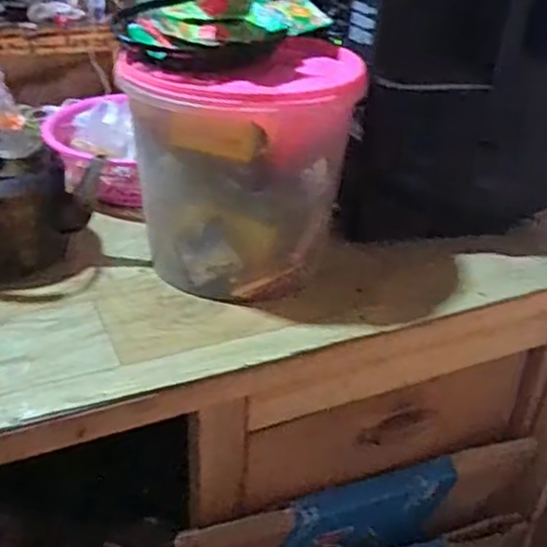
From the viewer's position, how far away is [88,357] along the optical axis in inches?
27.42

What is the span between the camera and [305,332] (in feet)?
2.443

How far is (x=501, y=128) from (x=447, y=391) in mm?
321

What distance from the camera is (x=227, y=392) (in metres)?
0.710

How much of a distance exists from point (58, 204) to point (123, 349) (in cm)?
21.2

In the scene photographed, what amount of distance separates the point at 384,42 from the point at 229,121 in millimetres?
216

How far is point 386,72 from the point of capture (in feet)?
2.604

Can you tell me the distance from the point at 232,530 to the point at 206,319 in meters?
0.221

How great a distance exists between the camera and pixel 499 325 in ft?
2.771

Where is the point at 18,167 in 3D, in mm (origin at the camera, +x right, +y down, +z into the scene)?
(-266, -110, 745)

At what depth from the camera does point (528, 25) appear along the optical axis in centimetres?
78.3

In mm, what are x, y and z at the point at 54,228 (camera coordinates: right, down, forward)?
(-252, -51, 822)

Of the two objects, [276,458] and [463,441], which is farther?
[463,441]

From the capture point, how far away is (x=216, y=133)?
69.8 cm

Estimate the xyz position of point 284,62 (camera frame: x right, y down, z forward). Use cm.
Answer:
(1.4, -26.9, 91.5)

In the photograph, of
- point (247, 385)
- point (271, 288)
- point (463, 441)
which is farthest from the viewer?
point (463, 441)

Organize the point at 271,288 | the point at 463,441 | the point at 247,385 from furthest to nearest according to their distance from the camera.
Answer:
the point at 463,441
the point at 271,288
the point at 247,385

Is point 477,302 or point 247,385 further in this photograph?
point 477,302

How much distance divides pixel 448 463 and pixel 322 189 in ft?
1.318

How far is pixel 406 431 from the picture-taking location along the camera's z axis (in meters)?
0.855

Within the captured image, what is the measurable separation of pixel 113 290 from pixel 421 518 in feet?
1.607

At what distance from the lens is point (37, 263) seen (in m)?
0.808
